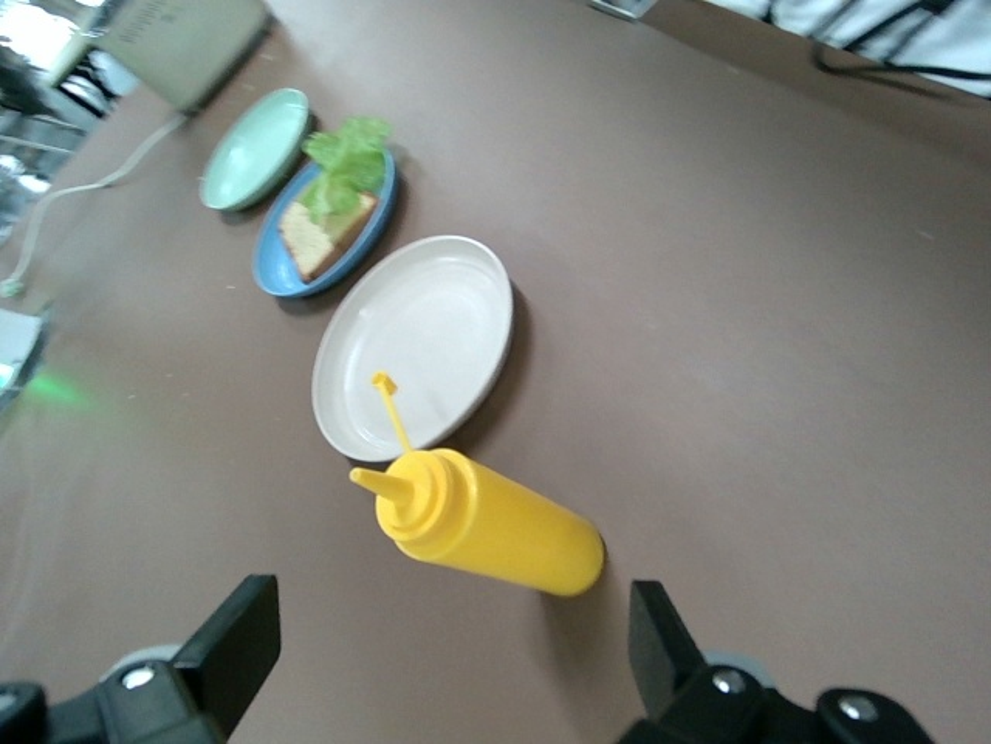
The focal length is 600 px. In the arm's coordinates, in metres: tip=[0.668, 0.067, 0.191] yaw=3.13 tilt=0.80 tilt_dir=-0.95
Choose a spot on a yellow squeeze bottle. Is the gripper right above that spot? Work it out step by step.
Yellow squeeze bottle: pixel (449, 510)
Spot straight below the gripper: (670, 639)
Error right in the picture ≈ -0.039 m
Error up in the picture ≈ 0.042 m
Picture right, in the arm's axes = (cos(yaw), sin(yaw)) = (cos(3.13), sin(3.13)) = (-1.000, 0.012)
Picture up, in the arm's axes = (-sin(yaw), cos(yaw)) = (-0.012, -1.000)
Move = error right × picture right + error up × picture up = -0.039 × (-1.000, 0.012) + 0.042 × (-0.012, -1.000) = (0.038, -0.042) m
Target = tip + move = (0.668, 0.067) + (0.038, -0.042) = (0.706, 0.025) m
Distance to move = √(0.038² + (-0.042)²) = 0.057 m
Lined up (within 0.02 m)? 0.057 ≥ 0.02, so no
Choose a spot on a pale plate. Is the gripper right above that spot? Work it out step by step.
Pale plate: pixel (425, 318)
Spot straight below the gripper: (670, 639)
Error right in the picture ≈ -0.166 m
Error up in the picture ≈ 0.254 m
Picture right, in the arm's axes = (cos(yaw), sin(yaw)) = (cos(3.13), sin(3.13)) = (-1.000, 0.012)
Picture up, in the arm's axes = (-sin(yaw), cos(yaw)) = (-0.012, -1.000)
Move = error right × picture right + error up × picture up = -0.166 × (-1.000, 0.012) + 0.254 × (-0.012, -1.000) = (0.163, -0.256) m
Target = tip + move = (0.668, 0.067) + (0.163, -0.256) = (0.831, -0.189) m
Distance to move = √(0.163² + (-0.256)²) = 0.303 m
Lined up (within 0.02 m)? 0.303 ≥ 0.02, so no
